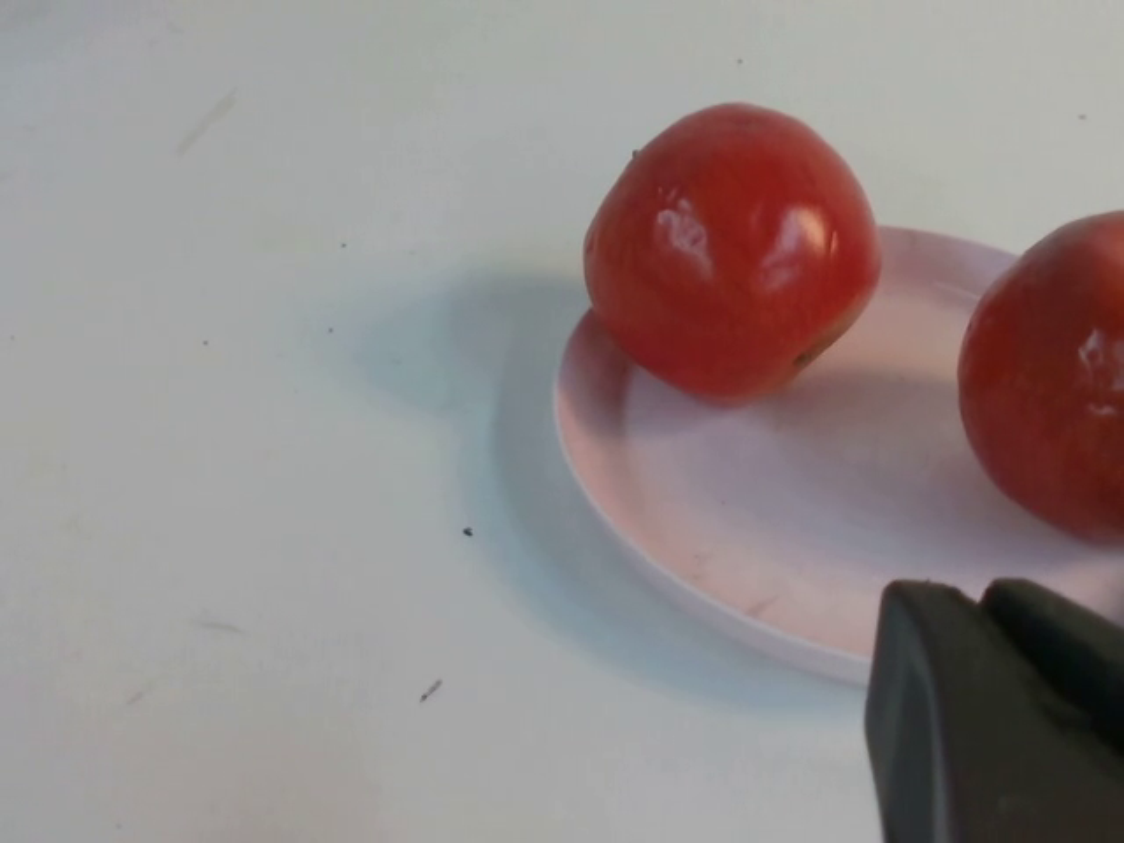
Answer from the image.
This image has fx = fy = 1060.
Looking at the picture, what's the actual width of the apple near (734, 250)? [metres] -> Maybe 0.077 metres.
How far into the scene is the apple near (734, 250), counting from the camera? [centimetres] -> 27.4 centimetres or so.
